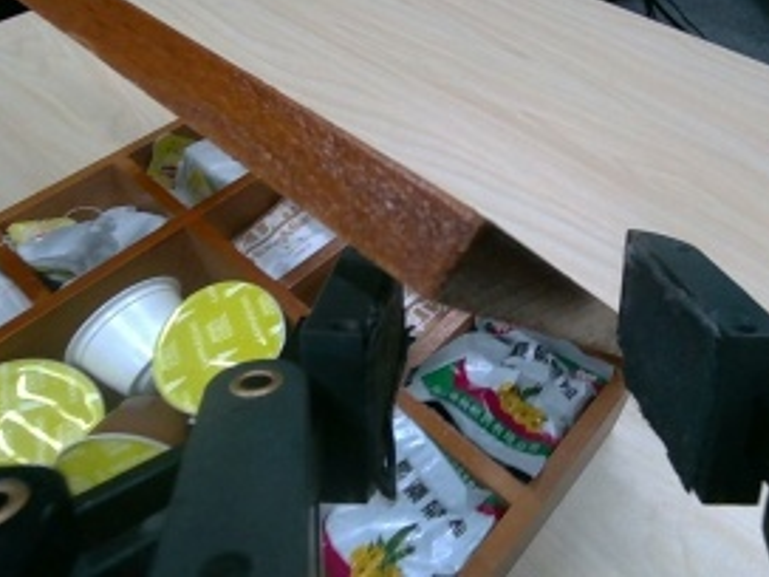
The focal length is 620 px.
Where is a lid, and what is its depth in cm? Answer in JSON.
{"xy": [224, 329], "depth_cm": 24.0}
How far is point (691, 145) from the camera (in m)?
0.392
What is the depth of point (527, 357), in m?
0.234
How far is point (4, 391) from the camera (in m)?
0.229
